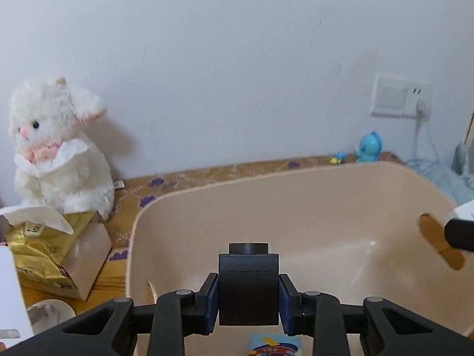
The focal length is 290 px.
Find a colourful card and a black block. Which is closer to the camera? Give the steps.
Colourful card: at (274, 345), depth: about 23.4 cm
Black block: at (248, 287), depth: about 13.9 cm
Compare the depths: 13.9 < 23.4
Answer: black block
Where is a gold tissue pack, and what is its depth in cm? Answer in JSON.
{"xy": [46, 249], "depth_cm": 25.6}
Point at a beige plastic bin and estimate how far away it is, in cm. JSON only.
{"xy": [325, 199], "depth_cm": 31.1}
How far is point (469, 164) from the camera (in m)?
0.699
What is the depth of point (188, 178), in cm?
49.5
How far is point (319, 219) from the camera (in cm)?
32.5
